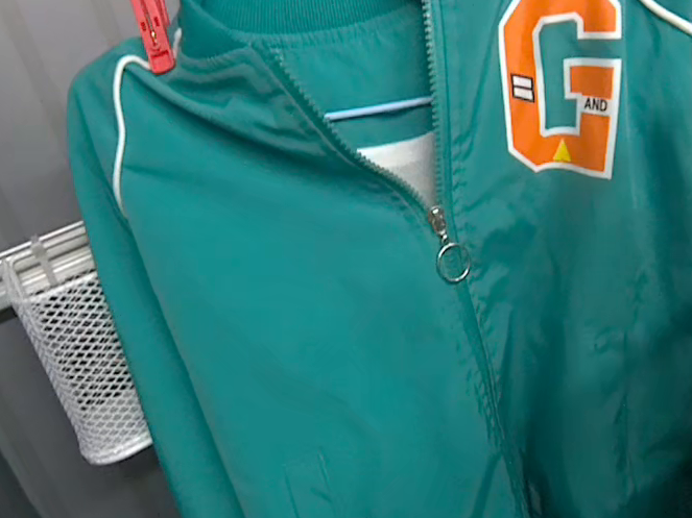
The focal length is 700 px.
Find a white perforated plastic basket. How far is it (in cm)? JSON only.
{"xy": [64, 307], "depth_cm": 39.8}
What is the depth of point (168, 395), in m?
0.403
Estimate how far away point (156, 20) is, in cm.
36.5
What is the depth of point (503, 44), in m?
0.364
